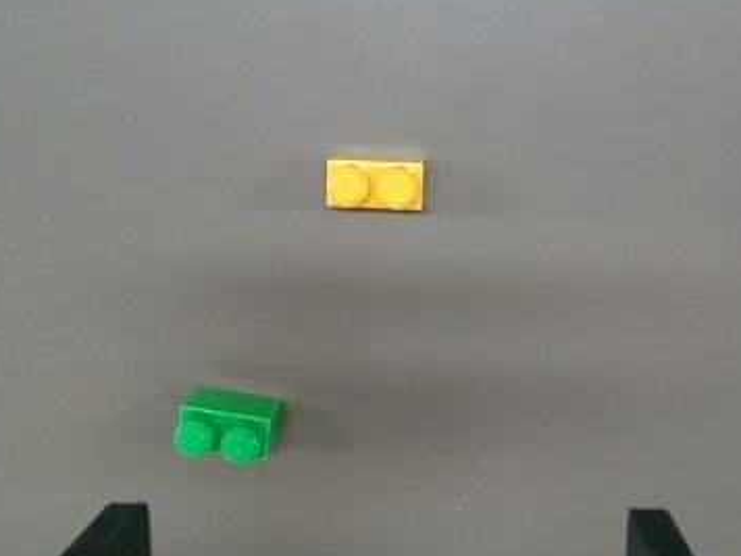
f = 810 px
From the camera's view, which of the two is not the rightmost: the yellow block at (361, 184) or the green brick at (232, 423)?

the green brick

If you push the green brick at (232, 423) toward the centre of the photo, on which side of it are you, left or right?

left

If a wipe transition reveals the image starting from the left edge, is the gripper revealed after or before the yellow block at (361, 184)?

after

